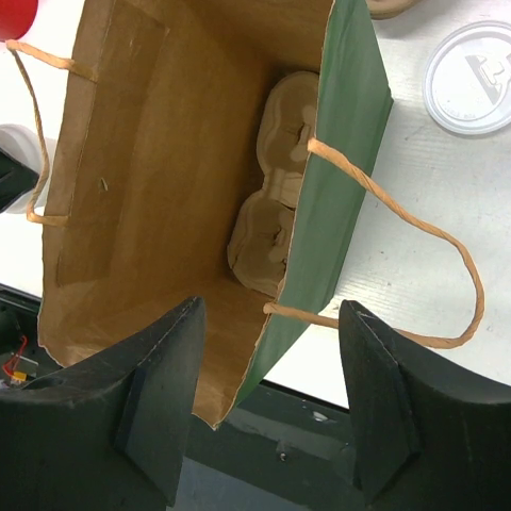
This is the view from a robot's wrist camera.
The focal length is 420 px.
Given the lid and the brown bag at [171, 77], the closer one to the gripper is the brown bag.
